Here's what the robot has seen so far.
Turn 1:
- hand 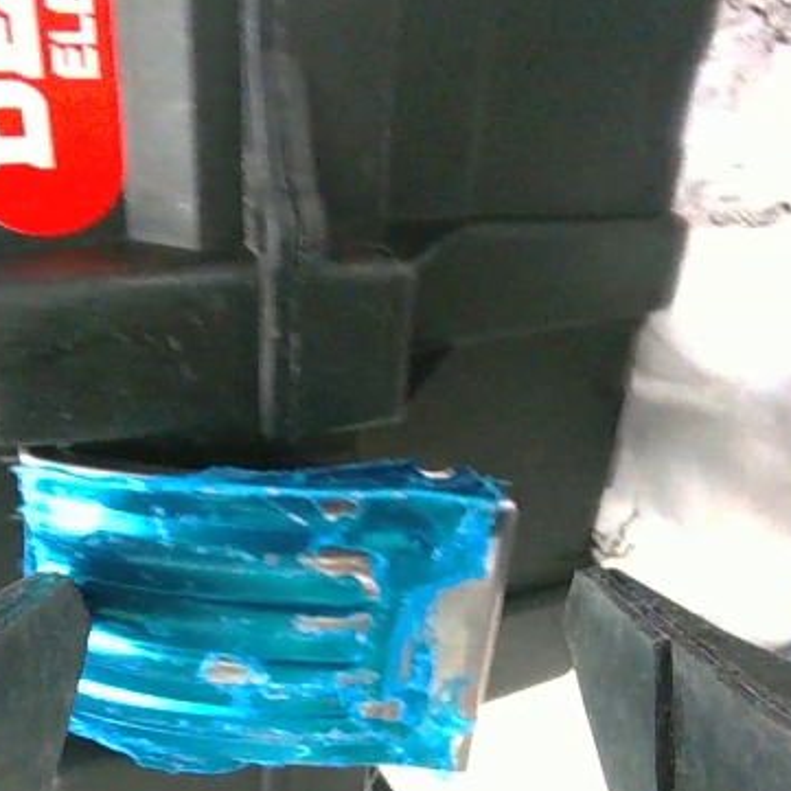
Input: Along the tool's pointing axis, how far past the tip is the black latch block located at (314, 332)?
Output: 19 mm.
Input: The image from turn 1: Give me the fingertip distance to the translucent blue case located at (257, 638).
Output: 14 mm.
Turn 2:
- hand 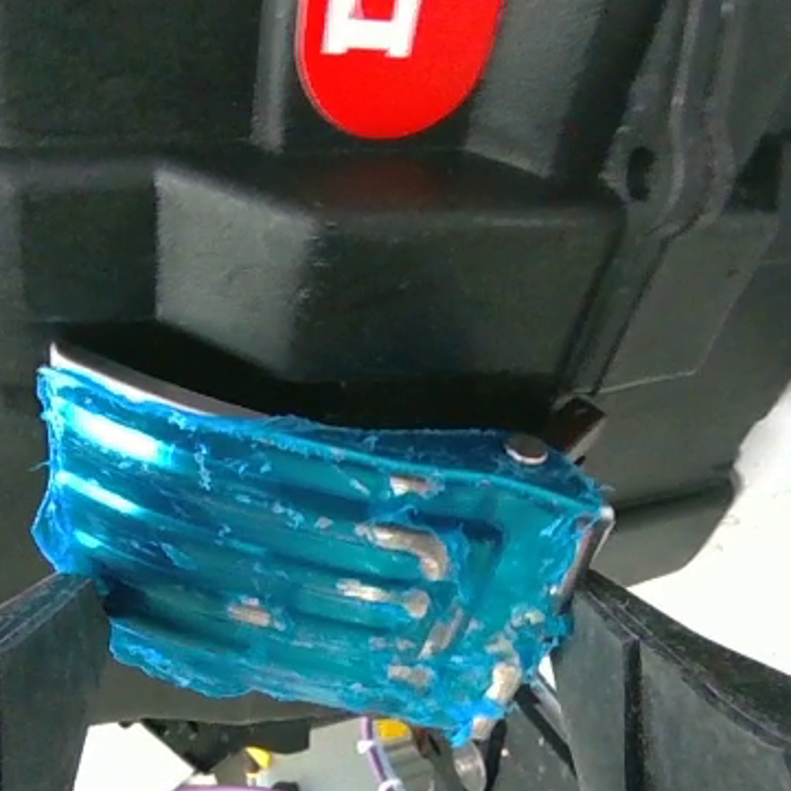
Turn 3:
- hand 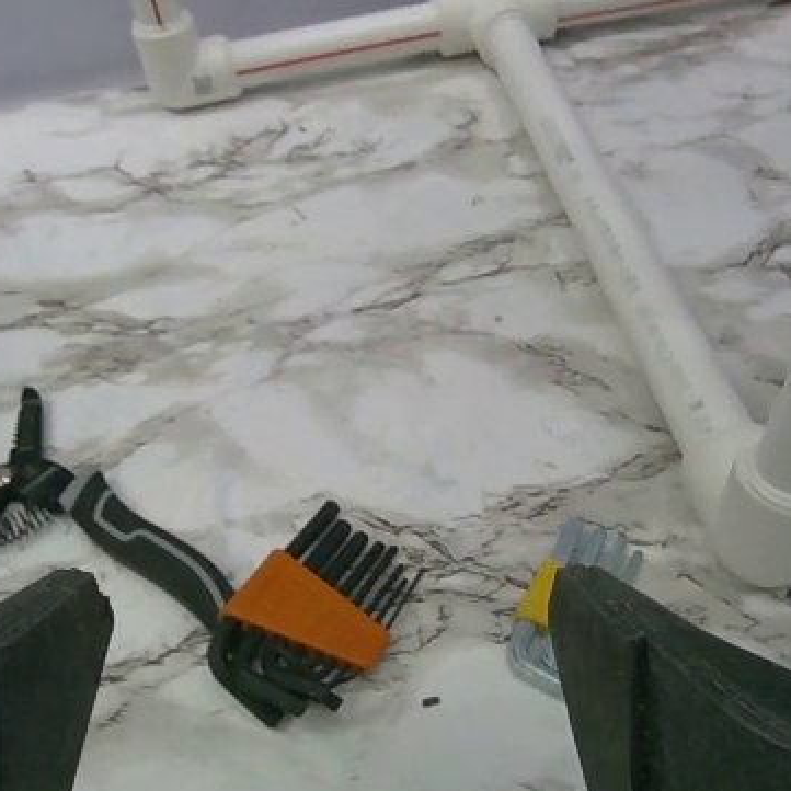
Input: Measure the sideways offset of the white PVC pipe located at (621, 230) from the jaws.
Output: Right: 114 mm.
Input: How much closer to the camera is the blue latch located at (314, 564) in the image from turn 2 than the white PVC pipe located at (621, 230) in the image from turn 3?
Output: 225 mm.
